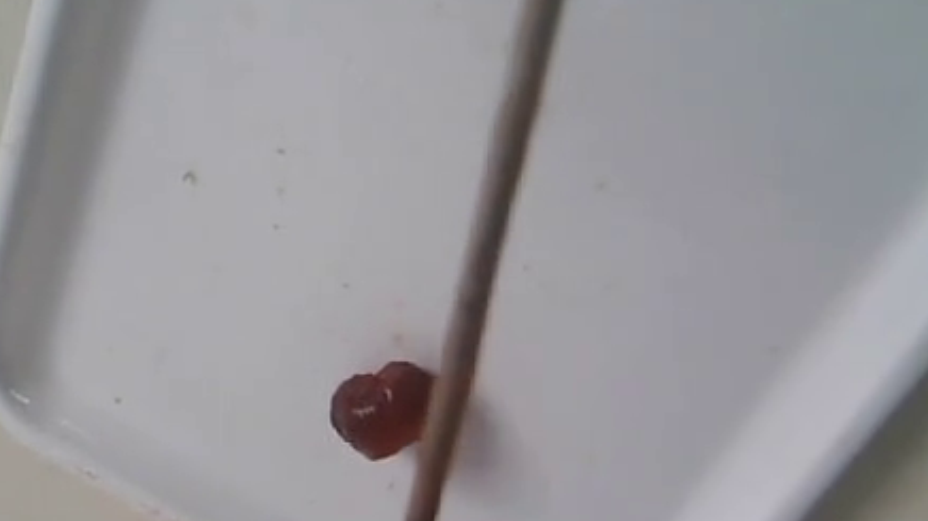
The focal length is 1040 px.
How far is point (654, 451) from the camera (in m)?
0.231
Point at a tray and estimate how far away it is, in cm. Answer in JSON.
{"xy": [726, 192], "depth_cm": 20.4}
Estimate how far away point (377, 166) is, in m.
0.223
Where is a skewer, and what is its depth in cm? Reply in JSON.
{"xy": [486, 256], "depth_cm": 22.0}
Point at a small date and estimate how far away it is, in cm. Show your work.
Position in the image: (379, 411)
Edge pixels: (330, 411), (426, 411)
Size in the image = 426 - 330 = 96 px
Actual size ≈ 2.1 cm
Distance = focal length × actual size / size in the image = 1040 × 2.1 / 96 = 22.8 cm
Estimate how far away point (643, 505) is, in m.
0.237
